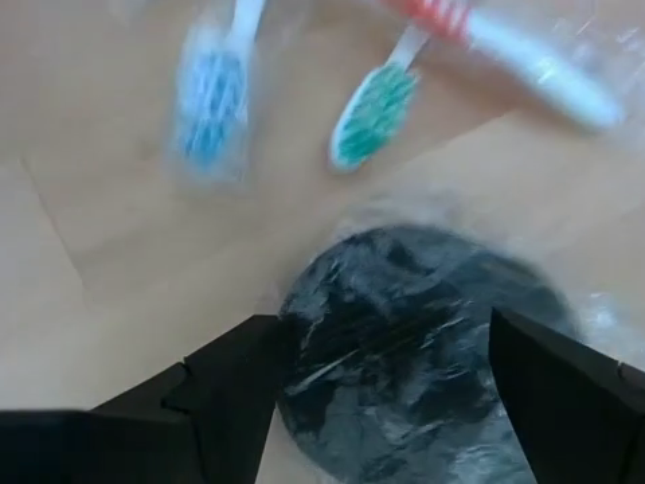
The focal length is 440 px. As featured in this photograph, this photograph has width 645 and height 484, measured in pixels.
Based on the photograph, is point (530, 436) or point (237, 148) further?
point (237, 148)

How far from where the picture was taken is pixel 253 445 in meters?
0.08

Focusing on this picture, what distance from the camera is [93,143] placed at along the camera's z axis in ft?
0.40

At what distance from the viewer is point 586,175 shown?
0.455 feet

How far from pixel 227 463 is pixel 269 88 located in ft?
0.32

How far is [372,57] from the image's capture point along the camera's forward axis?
0.13m

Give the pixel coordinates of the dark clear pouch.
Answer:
[414, 344]

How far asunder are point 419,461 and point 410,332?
3.6cm

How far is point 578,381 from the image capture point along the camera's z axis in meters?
0.07

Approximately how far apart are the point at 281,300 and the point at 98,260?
50 mm

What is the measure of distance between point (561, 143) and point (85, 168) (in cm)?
14.4

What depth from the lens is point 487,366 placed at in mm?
119

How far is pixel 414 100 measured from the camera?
133mm

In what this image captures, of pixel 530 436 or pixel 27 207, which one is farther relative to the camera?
pixel 27 207

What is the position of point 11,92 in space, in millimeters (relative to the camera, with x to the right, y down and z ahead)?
(-82, -40, 119)

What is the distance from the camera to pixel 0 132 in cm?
11.8

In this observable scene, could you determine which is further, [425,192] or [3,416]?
[425,192]

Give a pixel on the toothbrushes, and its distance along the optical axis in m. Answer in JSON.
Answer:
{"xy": [374, 116], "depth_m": 0.123}

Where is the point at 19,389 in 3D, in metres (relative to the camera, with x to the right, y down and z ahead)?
(-0.078, 0.038, 0.115)
